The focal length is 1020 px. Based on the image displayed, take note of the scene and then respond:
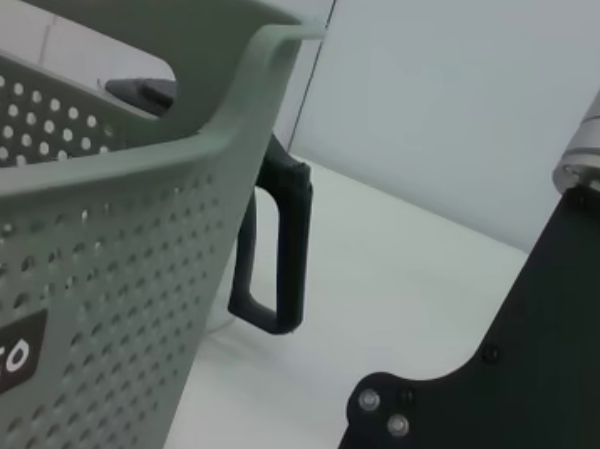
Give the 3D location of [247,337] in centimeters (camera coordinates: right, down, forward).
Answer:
(-3.0, 6.4, 57.6)

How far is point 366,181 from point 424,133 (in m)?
0.078

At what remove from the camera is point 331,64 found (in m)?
1.009

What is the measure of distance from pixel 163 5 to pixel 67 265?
0.586 feet

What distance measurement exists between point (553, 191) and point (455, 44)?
0.541 ft

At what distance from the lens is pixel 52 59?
0.661m

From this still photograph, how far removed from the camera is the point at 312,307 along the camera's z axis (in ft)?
2.137

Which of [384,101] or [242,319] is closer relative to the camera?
[242,319]

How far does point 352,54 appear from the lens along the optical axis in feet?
3.274

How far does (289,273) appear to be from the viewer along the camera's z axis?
537 millimetres

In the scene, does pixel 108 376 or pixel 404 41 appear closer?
pixel 108 376

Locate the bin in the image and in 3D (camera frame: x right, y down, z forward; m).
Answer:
(113, 297), at (-0.055, 0.022, 0.303)

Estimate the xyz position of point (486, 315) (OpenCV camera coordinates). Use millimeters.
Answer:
(135, 66, 735)

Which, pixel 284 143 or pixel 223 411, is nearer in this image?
pixel 223 411

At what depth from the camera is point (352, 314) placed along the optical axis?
0.659 meters

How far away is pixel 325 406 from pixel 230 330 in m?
0.082

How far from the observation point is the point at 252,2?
0.398m

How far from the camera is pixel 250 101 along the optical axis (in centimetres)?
32.3
